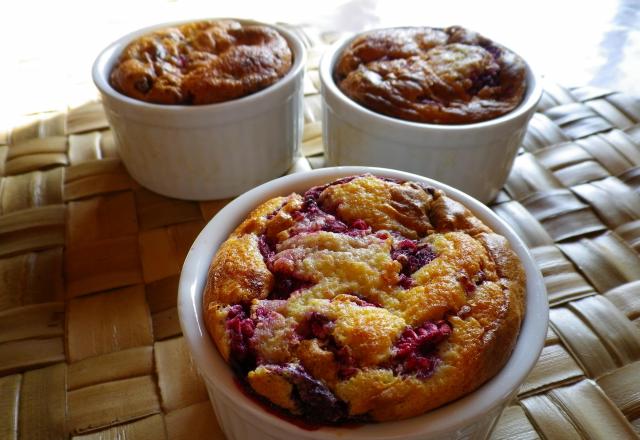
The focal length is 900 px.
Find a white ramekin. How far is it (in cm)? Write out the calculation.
Position in the image: (422, 141)
Opposite edges: (324, 119), (514, 155)
Size in the image = √((514 - 324)² + (155 - 119)²) = 193 px
Real size ≈ 7.4 cm
Depth = focal length · real size / size in the image = 900 · 7.4 / 193 = 34.5 cm
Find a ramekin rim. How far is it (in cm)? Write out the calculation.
Position in the image: (411, 124)
Opposite edges: (321, 78), (531, 108)
Size in the image = √((531 - 321)² + (108 - 78)²) = 212 px
Real size ≈ 8.4 cm
Depth = focal length · real size / size in the image = 900 · 8.4 / 212 = 35.7 cm
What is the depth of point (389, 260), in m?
0.27
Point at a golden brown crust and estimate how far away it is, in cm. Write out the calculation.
Position in the image: (366, 301)
Opposite edges: (204, 301), (522, 298)
Size in the image = √((522 - 204)² + (301 - 298)²) = 318 px
Real size ≈ 9.3 cm
Depth = focal length · real size / size in the image = 900 · 9.3 / 318 = 26.3 cm
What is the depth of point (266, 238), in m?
0.28
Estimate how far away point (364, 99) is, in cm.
34.9
